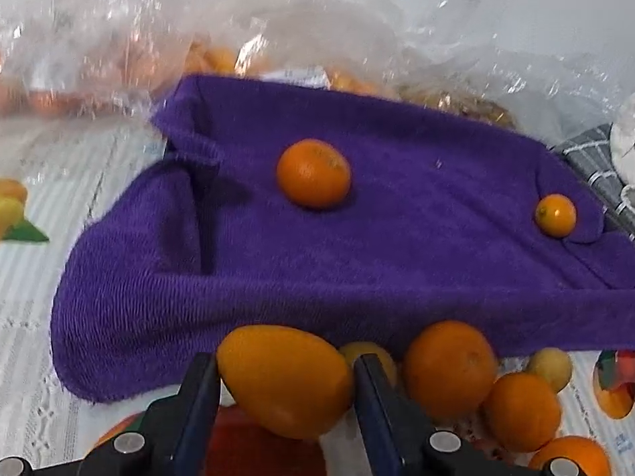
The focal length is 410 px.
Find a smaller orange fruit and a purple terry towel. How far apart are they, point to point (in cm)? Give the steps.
Smaller orange fruit: at (312, 171), depth ~ 21.4 cm
Purple terry towel: at (338, 264), depth ~ 20.2 cm
Offset in the image plane ~ 5.1 cm
Depth offset = 21.4 - 20.2 = 1.2 cm
Straight-line distance = sqrt(offset in the image plane**2 + depth offset**2) = sqrt(5.1**2 + 1.2**2) = 5.2 cm
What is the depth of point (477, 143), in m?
0.327
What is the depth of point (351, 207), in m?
0.239
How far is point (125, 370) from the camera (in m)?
0.134
